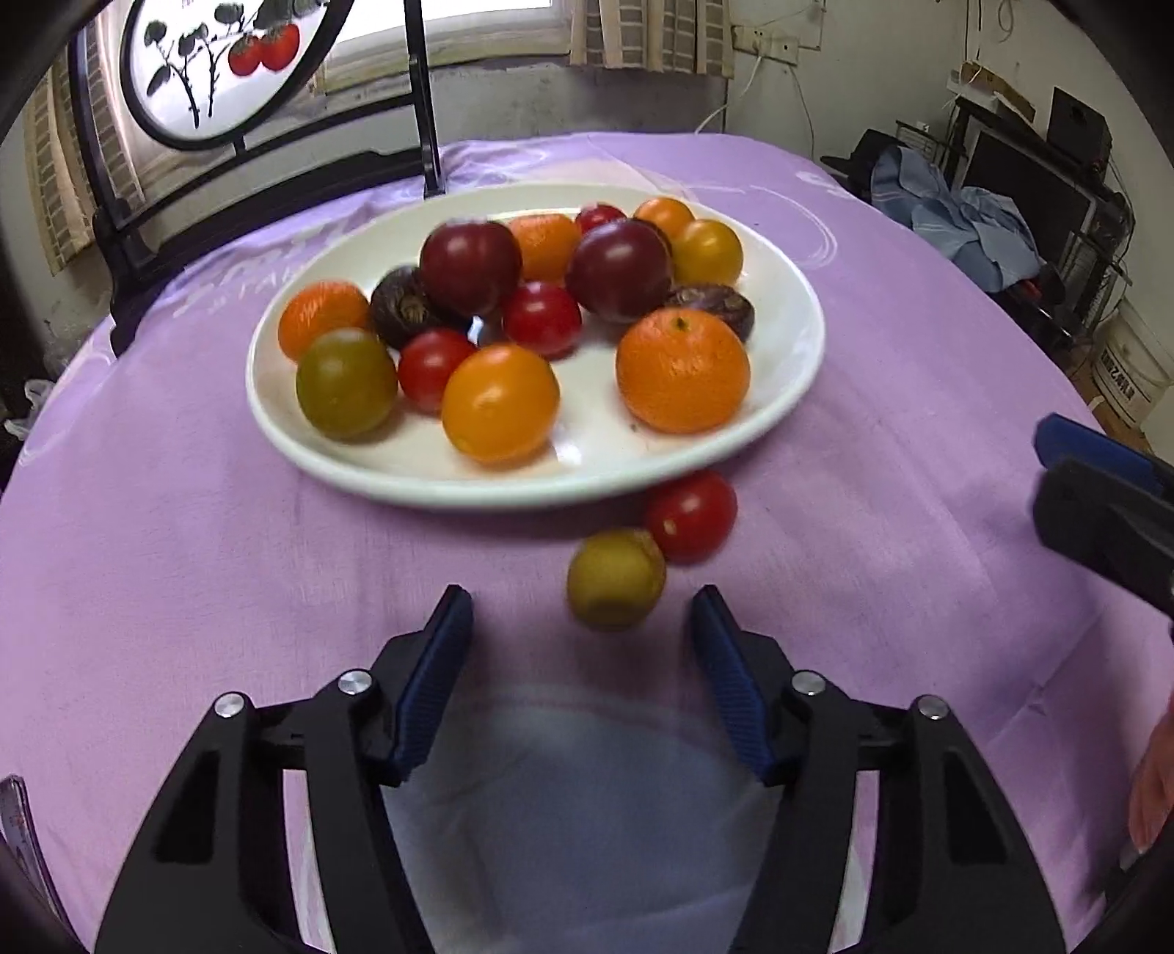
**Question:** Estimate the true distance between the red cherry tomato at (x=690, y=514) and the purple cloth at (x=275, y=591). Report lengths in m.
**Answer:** 0.136 m

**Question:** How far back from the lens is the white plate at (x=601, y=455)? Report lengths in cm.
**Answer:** 14.7 cm

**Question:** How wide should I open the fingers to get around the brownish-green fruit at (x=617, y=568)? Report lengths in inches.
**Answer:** 1.0 in

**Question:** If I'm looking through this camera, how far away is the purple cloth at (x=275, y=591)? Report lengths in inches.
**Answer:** 4.9 in

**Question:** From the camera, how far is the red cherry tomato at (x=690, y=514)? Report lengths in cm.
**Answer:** 12.0 cm

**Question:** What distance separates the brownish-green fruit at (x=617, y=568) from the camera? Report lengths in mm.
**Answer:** 109 mm

